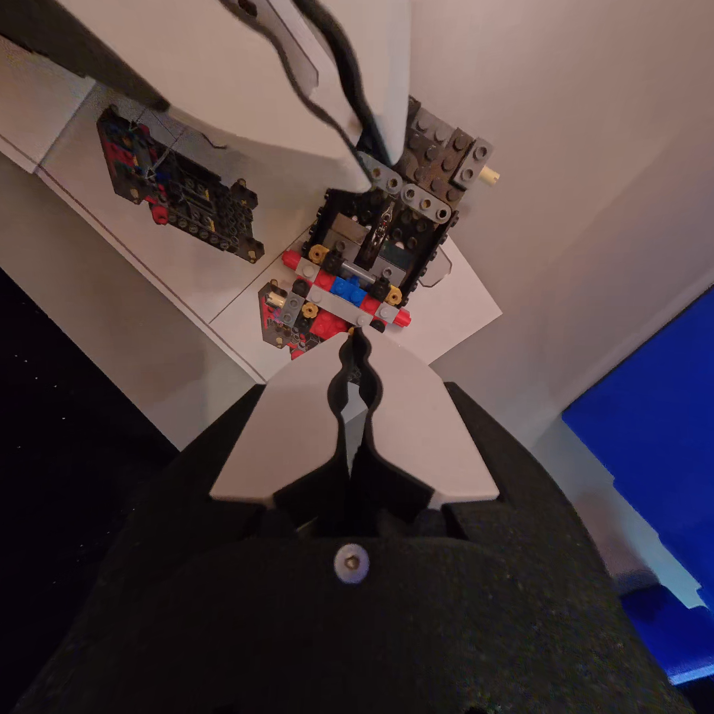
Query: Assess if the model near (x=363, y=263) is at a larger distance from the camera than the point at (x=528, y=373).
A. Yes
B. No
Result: B.
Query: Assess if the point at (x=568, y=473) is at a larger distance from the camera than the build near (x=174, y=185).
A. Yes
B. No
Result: A.
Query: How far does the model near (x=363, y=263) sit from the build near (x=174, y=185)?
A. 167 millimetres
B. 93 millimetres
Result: B.
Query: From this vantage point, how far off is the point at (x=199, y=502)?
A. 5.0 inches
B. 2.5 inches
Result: B.
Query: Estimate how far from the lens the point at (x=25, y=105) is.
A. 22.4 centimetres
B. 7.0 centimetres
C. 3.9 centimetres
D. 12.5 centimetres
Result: D.
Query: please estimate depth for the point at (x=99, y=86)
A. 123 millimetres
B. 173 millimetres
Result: A.
